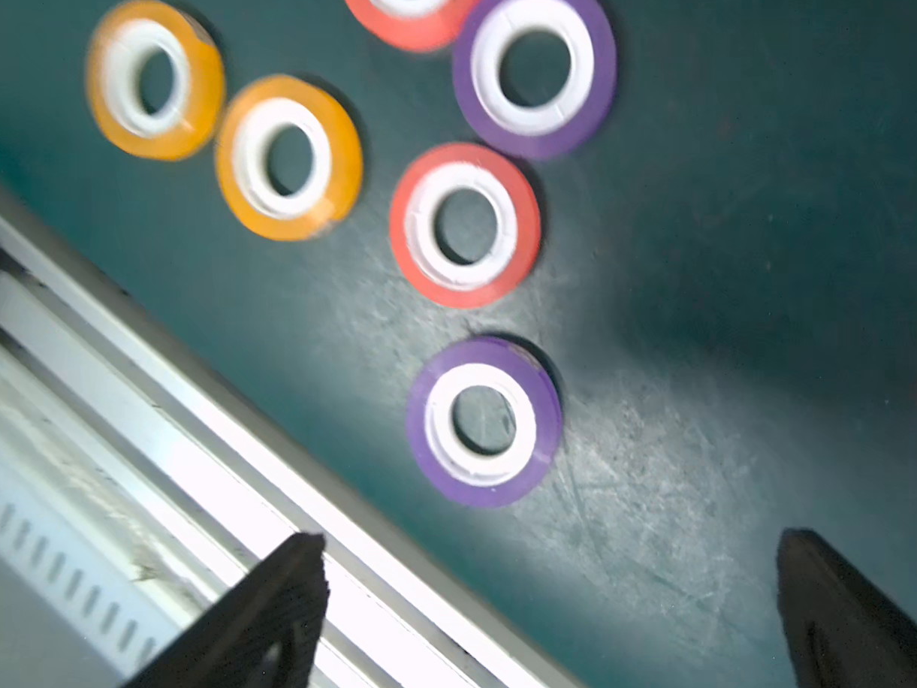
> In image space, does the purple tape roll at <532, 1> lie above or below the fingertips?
above
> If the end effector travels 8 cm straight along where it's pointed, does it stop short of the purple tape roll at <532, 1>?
yes
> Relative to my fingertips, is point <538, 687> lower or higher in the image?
lower
